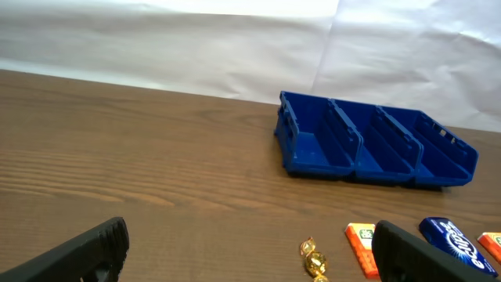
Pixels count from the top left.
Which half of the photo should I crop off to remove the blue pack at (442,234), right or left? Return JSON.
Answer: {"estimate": "right"}
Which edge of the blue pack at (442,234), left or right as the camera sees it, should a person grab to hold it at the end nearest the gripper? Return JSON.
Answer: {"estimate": "left"}
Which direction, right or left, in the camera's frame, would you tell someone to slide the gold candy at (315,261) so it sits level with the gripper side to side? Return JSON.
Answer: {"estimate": "left"}
